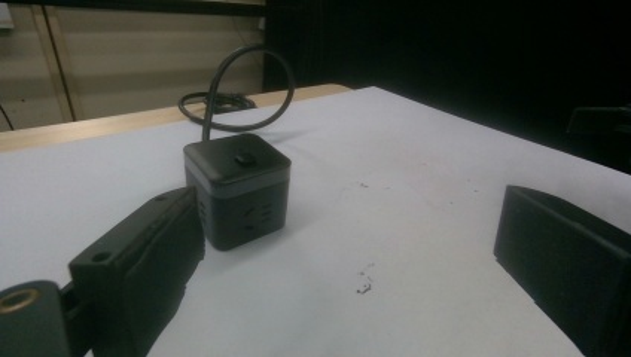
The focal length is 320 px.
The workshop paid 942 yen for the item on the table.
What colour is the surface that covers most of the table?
White or pale grey

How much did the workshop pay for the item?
942 yen

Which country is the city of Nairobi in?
Nairobi is in Kenya.

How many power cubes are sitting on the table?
There is one power cube on the table.

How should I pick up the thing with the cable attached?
Grip its body, don't pull the cable

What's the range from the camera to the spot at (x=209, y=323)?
176 mm.

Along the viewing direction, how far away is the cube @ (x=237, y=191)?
202 mm.

